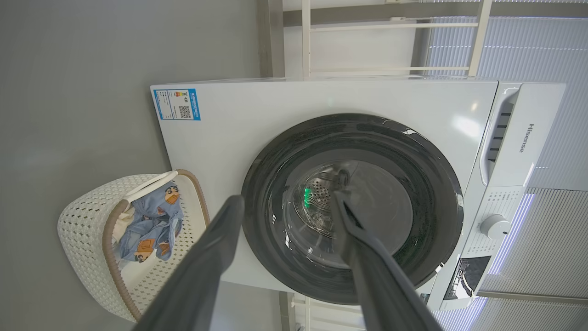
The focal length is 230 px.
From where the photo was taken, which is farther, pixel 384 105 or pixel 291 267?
pixel 291 267

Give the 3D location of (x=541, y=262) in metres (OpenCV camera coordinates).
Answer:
(1.415, 0.580, 1.207)

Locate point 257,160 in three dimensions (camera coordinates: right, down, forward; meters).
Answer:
(-0.069, 0.001, 0.458)

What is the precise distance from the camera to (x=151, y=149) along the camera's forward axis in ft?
1.709

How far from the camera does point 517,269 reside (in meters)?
1.256

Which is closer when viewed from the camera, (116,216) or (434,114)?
(116,216)

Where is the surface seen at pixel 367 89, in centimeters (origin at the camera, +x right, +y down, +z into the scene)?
(12.8, -11.7, 38.4)

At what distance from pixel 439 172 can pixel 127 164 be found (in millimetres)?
592

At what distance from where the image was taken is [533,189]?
3.519 ft

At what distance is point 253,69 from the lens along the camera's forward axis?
3.189 ft

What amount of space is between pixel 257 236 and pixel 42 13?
537mm

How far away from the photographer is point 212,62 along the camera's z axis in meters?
0.726

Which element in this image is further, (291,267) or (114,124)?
(291,267)

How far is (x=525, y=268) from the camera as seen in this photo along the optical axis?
1.242m

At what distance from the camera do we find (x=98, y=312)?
0.425 metres

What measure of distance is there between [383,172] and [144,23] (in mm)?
590

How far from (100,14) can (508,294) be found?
218.2cm

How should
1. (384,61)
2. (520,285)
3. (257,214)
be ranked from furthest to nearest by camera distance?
1. (520,285)
2. (384,61)
3. (257,214)

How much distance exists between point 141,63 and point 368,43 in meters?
0.814

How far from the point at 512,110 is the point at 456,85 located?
103mm

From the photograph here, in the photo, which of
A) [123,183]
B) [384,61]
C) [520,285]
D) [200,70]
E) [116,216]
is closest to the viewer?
[116,216]

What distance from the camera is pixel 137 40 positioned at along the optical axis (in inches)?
18.45

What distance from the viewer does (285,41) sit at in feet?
3.169
